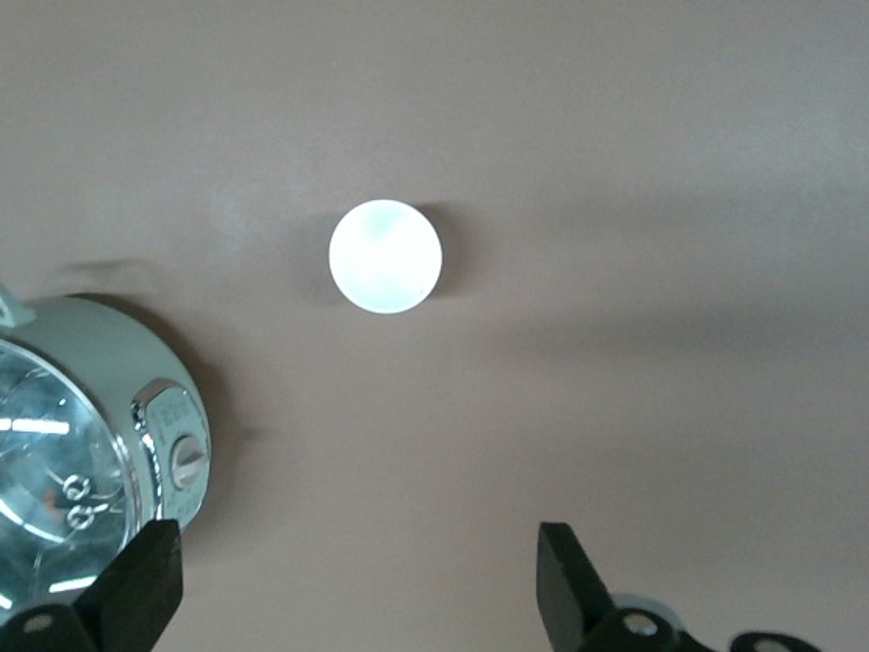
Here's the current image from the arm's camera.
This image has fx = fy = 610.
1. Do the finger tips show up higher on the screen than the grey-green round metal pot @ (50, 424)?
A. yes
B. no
B. no
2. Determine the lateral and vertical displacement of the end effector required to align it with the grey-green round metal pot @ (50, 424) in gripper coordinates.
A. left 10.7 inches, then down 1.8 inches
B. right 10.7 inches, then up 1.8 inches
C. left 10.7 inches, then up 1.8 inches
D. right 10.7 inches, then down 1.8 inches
A. left 10.7 inches, then down 1.8 inches
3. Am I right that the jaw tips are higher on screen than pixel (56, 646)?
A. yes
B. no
A. yes
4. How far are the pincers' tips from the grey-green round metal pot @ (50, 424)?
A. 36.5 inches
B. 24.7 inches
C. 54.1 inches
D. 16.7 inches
D. 16.7 inches
